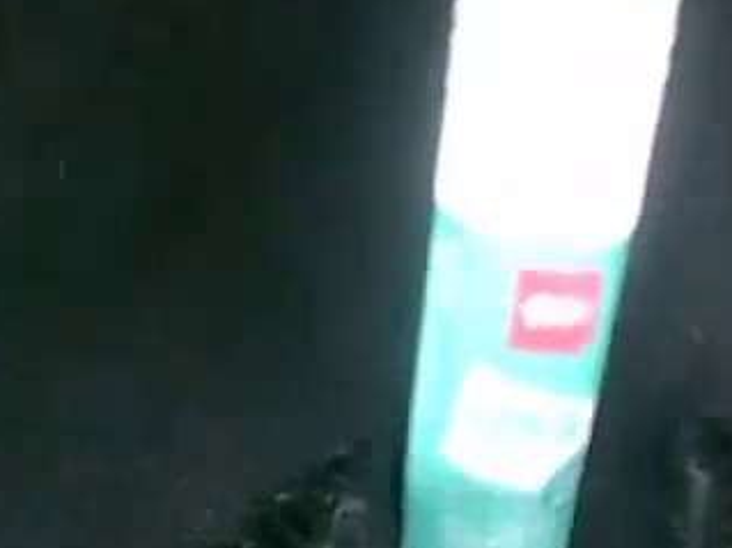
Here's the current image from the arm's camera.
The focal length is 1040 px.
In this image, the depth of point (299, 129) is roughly 115 millimeters.
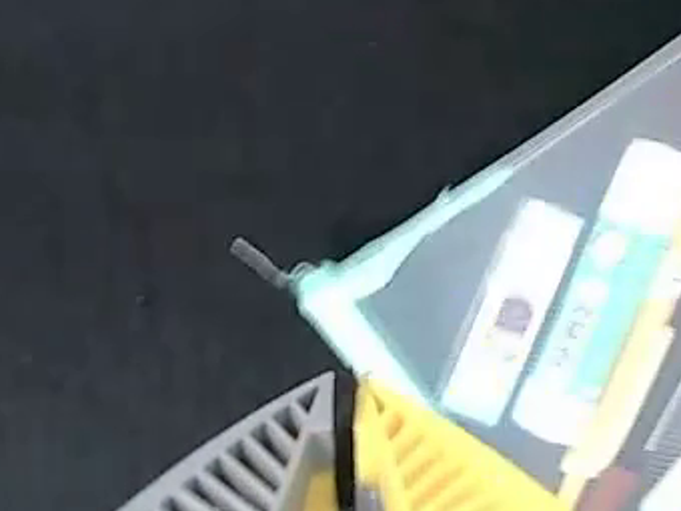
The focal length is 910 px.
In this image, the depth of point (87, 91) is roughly 249 millimeters.
